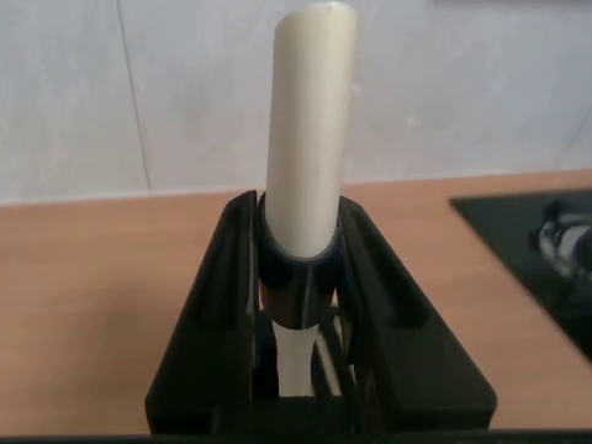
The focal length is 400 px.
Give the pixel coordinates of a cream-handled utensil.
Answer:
(311, 111)

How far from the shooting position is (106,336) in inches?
16.76

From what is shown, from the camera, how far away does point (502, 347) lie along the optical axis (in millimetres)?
497

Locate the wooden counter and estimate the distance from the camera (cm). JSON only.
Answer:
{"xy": [31, 307], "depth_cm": 44.1}

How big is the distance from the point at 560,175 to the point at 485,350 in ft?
1.811

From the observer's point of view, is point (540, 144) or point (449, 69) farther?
point (540, 144)

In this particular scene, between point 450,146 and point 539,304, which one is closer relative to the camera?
point 539,304

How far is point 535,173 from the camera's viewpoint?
0.878 metres

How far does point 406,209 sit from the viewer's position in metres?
0.712

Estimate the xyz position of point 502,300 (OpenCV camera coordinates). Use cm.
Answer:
(27.8, 10.7, 56.3)

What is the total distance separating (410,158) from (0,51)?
2.232ft

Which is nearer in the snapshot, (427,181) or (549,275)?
(549,275)

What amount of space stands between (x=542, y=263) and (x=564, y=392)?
0.745 ft

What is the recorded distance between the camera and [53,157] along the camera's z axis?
24.47 inches

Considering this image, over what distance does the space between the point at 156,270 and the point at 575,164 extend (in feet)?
2.914

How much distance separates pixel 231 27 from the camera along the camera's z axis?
0.566 m

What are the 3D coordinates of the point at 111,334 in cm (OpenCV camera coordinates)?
(-20.6, 12.6, 42.8)

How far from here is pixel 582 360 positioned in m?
0.500

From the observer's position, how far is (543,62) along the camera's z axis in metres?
0.725
